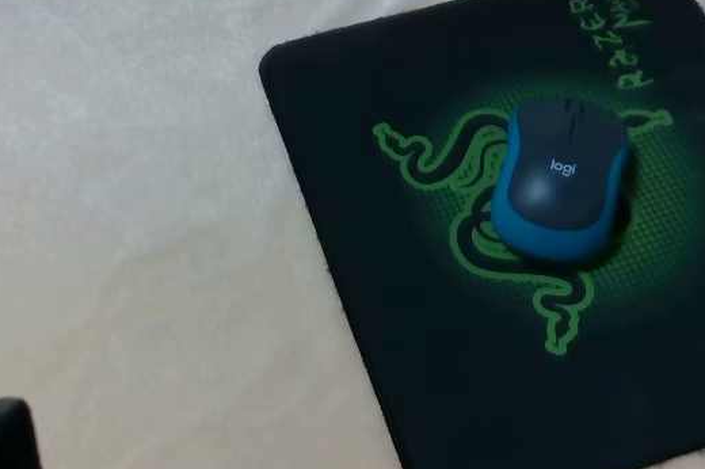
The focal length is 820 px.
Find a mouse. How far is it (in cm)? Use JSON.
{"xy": [560, 178], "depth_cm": 36.8}
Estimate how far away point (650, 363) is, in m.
0.360
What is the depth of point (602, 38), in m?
0.457
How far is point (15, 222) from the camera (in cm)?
40.9
